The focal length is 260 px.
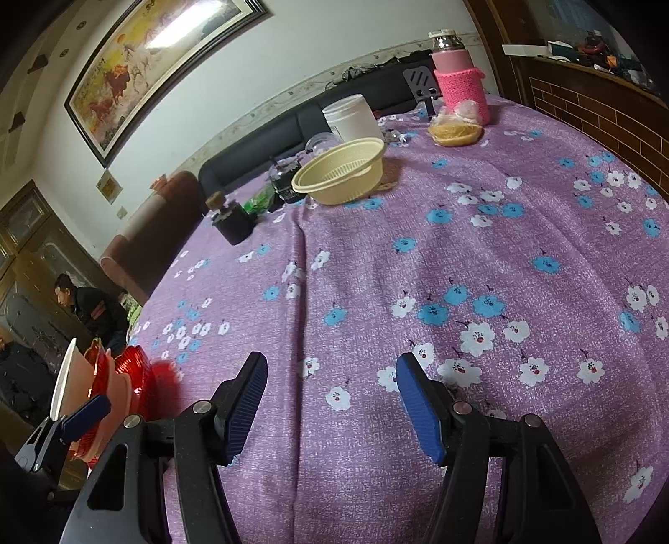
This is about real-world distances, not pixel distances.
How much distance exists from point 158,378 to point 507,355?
1.273 feet

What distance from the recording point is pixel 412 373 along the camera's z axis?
3.89 inches

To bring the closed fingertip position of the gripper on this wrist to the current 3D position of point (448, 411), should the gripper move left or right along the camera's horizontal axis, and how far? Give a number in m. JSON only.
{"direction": "right", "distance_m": 0.039}

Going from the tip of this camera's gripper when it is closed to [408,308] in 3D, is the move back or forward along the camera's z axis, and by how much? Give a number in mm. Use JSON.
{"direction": "forward", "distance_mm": 56}

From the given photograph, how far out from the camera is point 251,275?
1.066 feet

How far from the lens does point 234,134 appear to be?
1466mm

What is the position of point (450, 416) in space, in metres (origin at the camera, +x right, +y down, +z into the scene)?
(0.039, 0.042, 0.070)

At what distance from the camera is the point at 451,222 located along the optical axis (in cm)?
22.0

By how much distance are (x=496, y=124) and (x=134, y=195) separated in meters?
2.630

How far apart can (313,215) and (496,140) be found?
0.296 meters

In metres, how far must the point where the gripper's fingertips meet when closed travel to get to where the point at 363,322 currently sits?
0.074

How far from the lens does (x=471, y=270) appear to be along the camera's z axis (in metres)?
0.179

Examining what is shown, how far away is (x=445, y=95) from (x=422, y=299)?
0.385m

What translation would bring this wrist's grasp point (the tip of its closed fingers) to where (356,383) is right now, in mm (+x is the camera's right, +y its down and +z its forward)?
(16, 28, 38)

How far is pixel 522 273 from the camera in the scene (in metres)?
0.152

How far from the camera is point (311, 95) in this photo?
4.206ft

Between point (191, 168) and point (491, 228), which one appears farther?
point (191, 168)

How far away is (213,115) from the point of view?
1.347m

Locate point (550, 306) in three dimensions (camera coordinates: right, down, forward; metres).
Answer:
(0.150, 0.012, 0.127)

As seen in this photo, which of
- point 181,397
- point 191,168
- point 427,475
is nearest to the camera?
point 427,475

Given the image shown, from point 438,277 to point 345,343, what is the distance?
90 millimetres

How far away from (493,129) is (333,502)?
492 mm

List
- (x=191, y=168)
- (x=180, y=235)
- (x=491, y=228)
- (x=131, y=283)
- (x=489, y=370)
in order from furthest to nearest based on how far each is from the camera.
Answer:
1. (x=191, y=168)
2. (x=180, y=235)
3. (x=131, y=283)
4. (x=491, y=228)
5. (x=489, y=370)

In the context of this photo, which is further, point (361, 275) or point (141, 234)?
point (141, 234)

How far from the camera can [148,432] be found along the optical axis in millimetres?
60

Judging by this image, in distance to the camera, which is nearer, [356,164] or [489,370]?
[489,370]

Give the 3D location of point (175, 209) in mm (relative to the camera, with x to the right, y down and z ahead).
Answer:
(-1035, -529, 1440)
